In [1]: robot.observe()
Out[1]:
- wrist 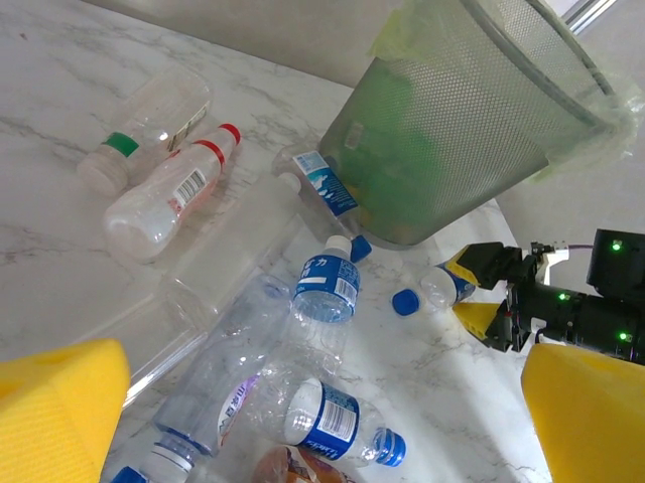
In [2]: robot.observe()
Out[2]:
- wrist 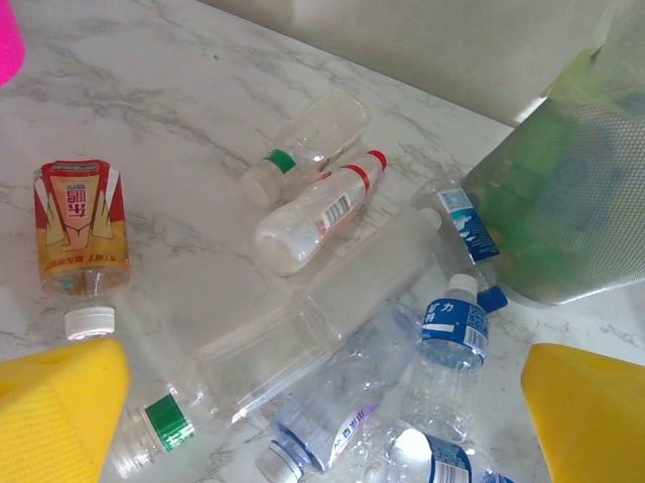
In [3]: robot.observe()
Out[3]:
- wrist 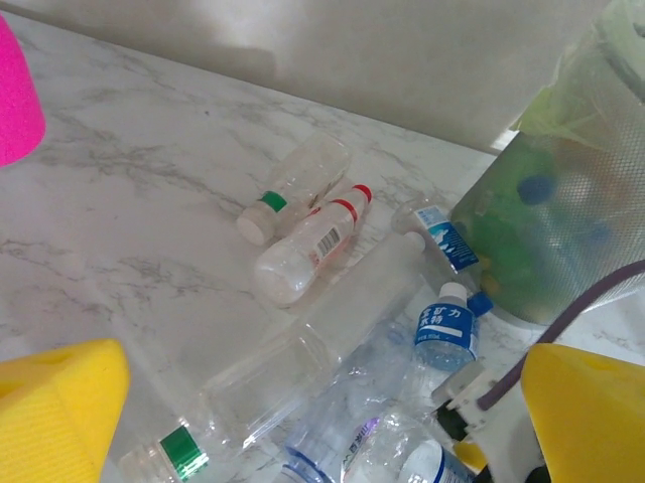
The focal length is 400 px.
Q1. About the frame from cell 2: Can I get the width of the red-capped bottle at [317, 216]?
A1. Somewhere near 2.0 in.

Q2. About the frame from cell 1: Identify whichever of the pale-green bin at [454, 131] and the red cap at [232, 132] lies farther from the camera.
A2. Probably the red cap.

